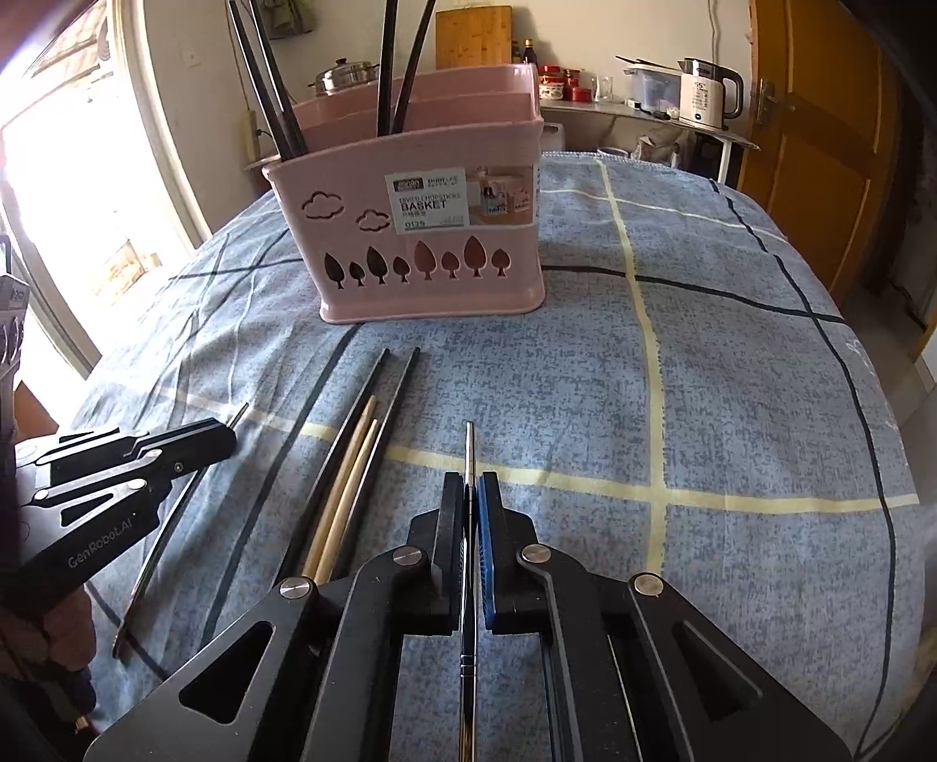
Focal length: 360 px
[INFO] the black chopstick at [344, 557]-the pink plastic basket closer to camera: The black chopstick.
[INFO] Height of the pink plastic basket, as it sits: 12.1 cm.
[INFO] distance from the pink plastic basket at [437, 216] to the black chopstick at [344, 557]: 15.9 cm.
